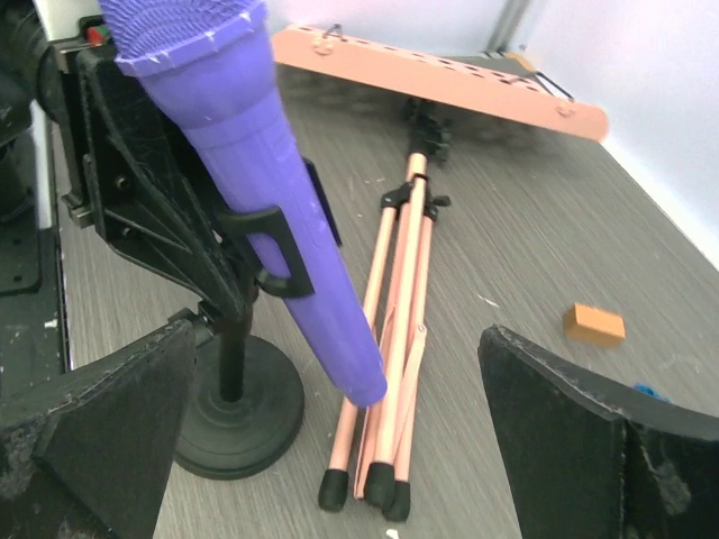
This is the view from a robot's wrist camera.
1. What lateral offset separates the purple-headed microphone from the gripper's fingertips?
Left 3.9 centimeters.
2. By how much should the gripper move forward to bring its tips level with the purple-headed microphone?
5.4 centimeters.
